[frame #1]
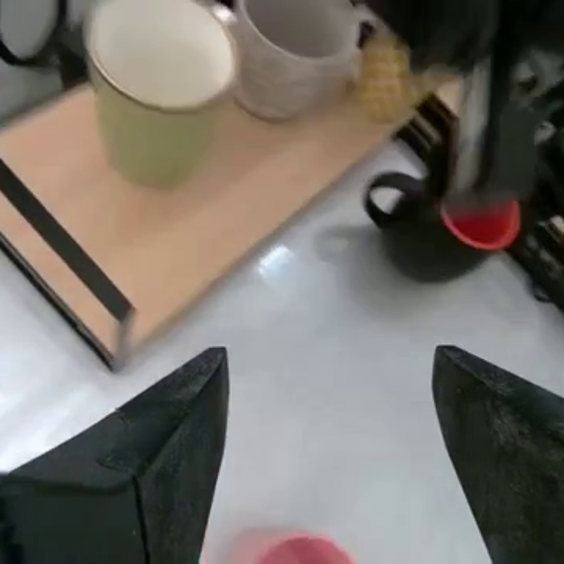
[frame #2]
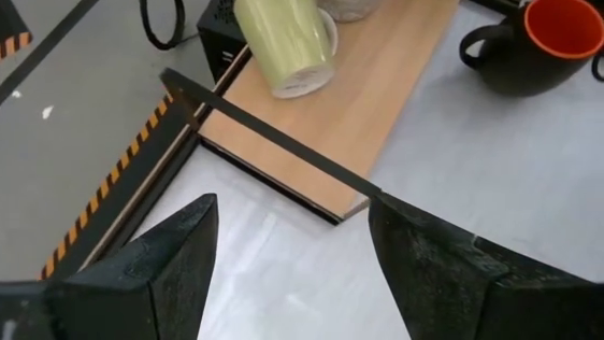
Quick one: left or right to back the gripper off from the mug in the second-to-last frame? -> right
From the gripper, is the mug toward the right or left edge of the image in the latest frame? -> right
